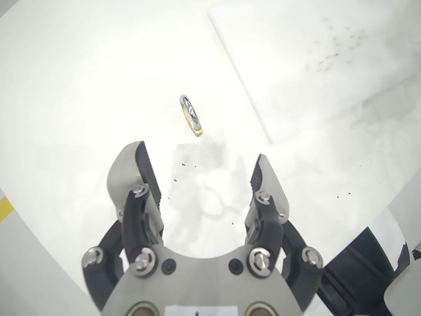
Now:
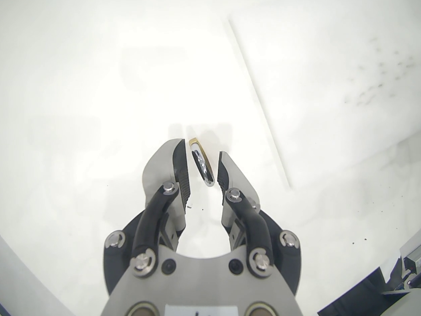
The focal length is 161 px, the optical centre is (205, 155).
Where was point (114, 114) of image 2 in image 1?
[118, 88]
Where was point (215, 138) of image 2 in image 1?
[202, 104]
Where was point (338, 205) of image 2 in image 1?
[316, 159]
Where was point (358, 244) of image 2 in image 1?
[343, 198]
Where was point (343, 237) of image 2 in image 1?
[327, 190]
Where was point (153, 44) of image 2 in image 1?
[149, 34]
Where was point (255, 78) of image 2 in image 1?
[230, 54]
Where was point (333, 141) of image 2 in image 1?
[302, 101]
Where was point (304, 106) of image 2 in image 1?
[273, 74]
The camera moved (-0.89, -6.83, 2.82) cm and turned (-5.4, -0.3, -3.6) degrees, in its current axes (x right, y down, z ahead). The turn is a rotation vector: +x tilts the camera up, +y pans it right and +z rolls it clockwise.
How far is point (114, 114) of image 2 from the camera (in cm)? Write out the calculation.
In image 1: (118, 88)
Lens distortion: small
With the camera's turn undone = (118, 88) rotated by (5.4, 0.3, 3.6) degrees = (120, 64)
Disparity in y = 64 - 114 = -50 px
Pixels from centre = 64 - 155 = -91 px
Depth = (focal length * move down - pixels from centre * move ahead) / disparity = (161 * (-6.83) - (-91) * 2.82) / (-50) = (-1099.63 - (-256.62)) / (-50) = -843.01 / (-50) = 16.9 cm
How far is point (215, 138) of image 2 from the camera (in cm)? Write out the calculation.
In image 1: (202, 104)
Lens distortion: small
With the camera's turn undone = (202, 104) rotated by (5.4, 0.3, 3.6) degrees = (207, 87)
Disparity in y = 87 - 138 = -51 px
Pixels from centre = 87 - 155 = -68 px
Depth = (focal length * move down - pixels from centre * move ahead) / disparity = (161 * (-6.83) - (-68) * 2.82) / (-51) = (-1099.63 - (-191.76)) / (-51) = -907.87 / (-51) = 17.8 cm
